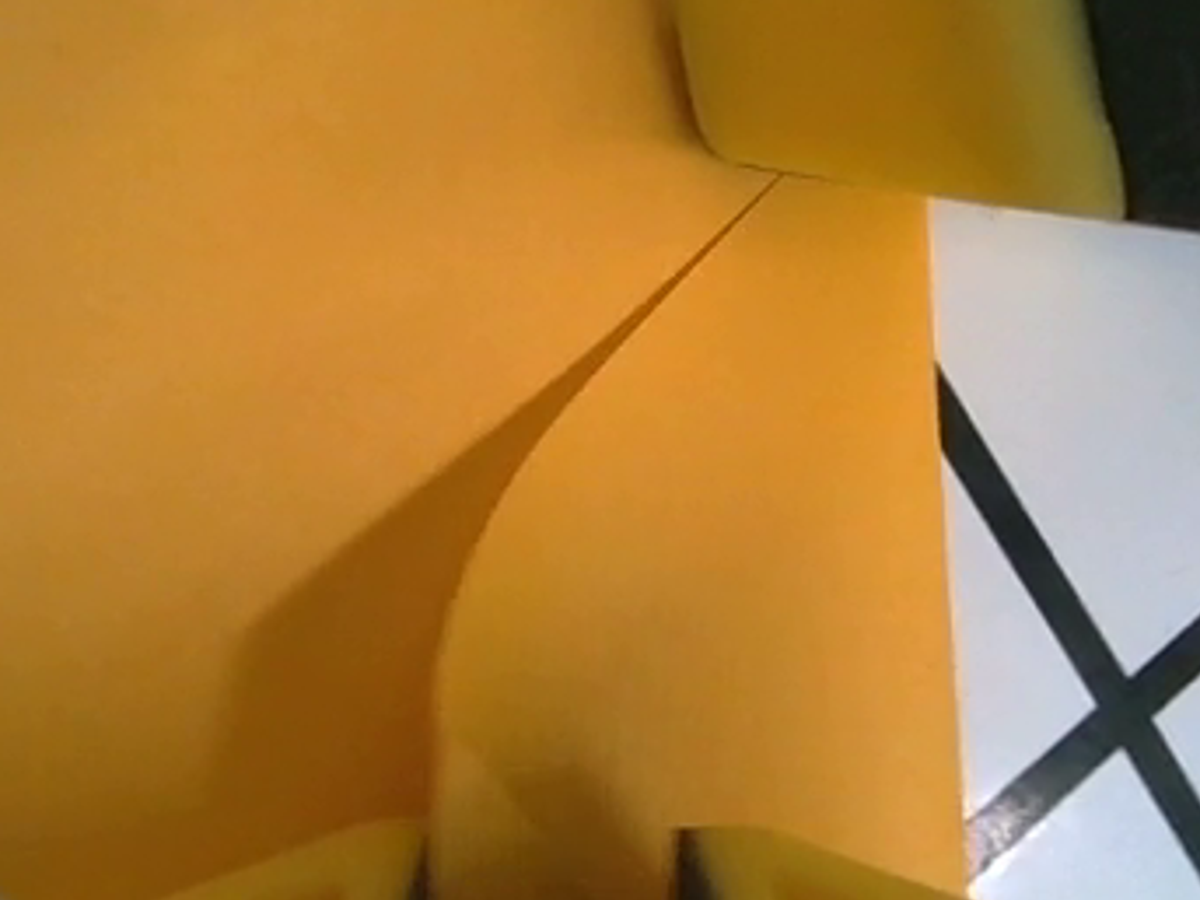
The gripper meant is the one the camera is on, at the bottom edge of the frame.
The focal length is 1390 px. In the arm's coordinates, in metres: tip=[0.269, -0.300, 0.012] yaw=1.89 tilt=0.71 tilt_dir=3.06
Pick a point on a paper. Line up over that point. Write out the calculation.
Paper: pixel (61, 166)
Where the gripper would land: (563, 887)
Error right in the picture ≈ -0.036 m
Error up in the picture ≈ 0.049 m
Picture right, in the arm's axes = (cos(yaw), sin(yaw)) = (cos(1.89), sin(1.89)) = (-0.314, 0.949)
Picture up, in the arm's axes = (-sin(yaw), cos(yaw)) = (-0.949, -0.314)
Move = error right · picture right + error up · picture up = -0.036 · (-0.314, 0.949) + 0.049 · (-0.949, -0.314) = (-0.035, -0.050) m
Target = tip + move = (0.269, -0.300) + (-0.035, -0.050) = (0.234, -0.350) m
Length of the move = √((-0.035)² + (-0.050)²) = 0.061 m
Lined up before moving (within 0.02 m)? 0.061 ≥ 0.02, so no
